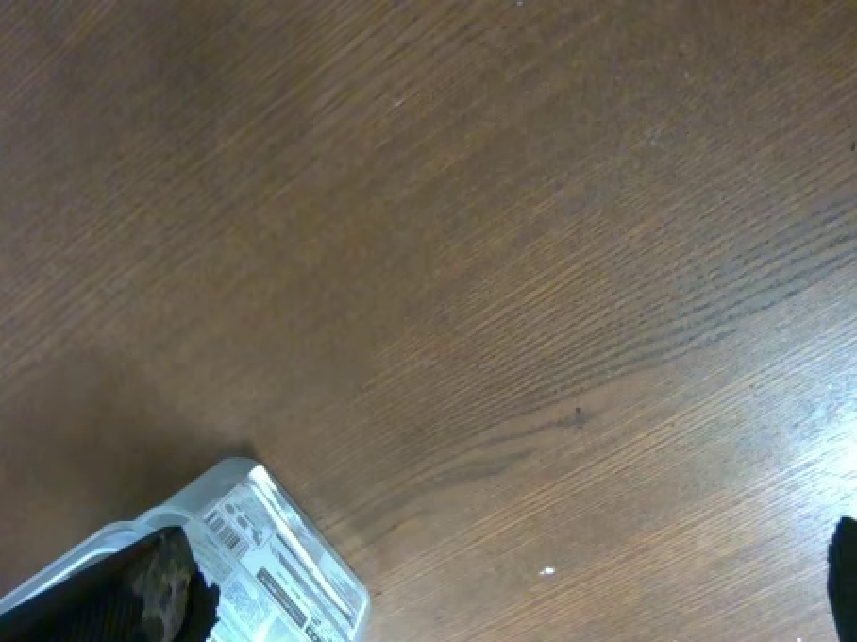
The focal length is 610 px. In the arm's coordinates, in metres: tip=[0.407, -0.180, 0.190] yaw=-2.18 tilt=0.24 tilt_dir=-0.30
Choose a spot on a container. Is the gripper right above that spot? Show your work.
Container: pixel (287, 633)
Spot straight below the gripper: (522, 328)
Offset right in the picture ≈ -0.093 m
Offset up in the picture ≈ -0.118 m
Picture right, in the arm's axes = (cos(yaw), sin(yaw)) = (cos(-2.18), sin(-2.18)) = (-0.572, -0.820)
Picture up, in the arm's axes = (-sin(yaw), cos(yaw)) = (0.820, -0.572)
Move = offset right · picture right + offset up · picture up = -0.093 · (-0.572, -0.820) + (-0.118) · (0.820, -0.572) = (-0.044, 0.144) m
New position = tip + move = (0.407, -0.180) + (-0.044, 0.144) = (0.363, -0.036) m
Length of the move = √((-0.044)² + 0.144²) = 0.151 m
Lined up (within 0.02 m)? 0.151 ≥ 0.02, so no
